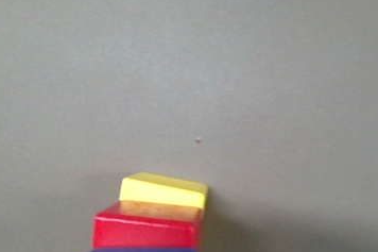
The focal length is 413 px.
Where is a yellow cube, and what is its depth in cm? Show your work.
Location: (162, 189)
Endpoints: (121, 184), (206, 198)
Size in the image = √((206 − 121)² + (198 − 184)²) = 86 px
True size ≈ 5.1 cm
Depth = focal length × true size ÷ size in the image = 413 × 5.1 ÷ 86 = 24.5 cm
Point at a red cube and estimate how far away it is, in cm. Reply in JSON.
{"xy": [144, 226], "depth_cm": 19.0}
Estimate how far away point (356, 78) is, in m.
0.270
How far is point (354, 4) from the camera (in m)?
0.267
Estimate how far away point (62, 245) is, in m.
0.301
